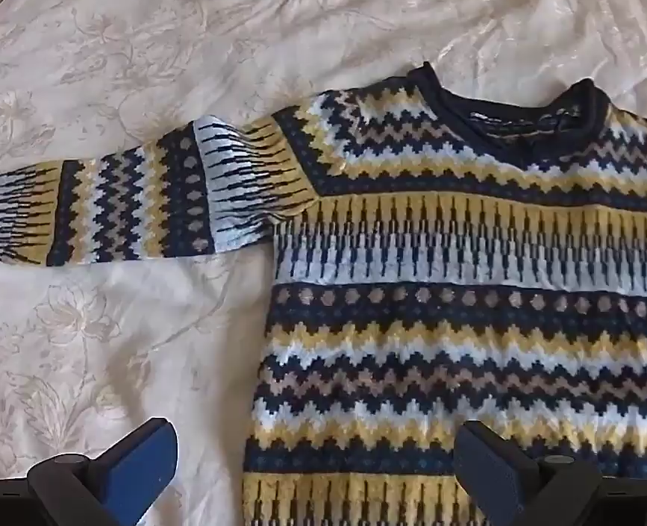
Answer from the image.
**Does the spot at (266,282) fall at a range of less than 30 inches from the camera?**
Yes

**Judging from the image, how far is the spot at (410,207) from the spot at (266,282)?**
5.0 inches

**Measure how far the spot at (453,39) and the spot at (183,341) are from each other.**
15.6 inches

